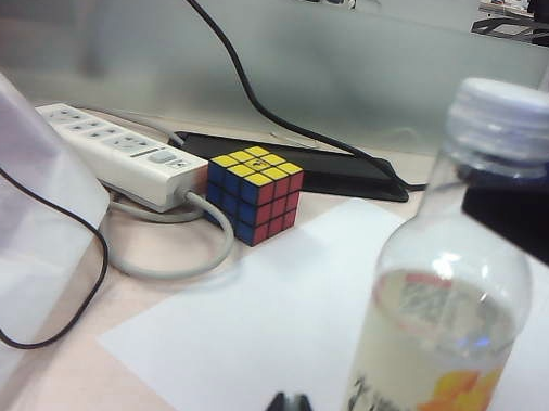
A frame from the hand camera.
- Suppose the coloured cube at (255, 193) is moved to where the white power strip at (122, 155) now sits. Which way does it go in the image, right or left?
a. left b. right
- a
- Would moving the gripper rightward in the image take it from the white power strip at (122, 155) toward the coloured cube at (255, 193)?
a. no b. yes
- b
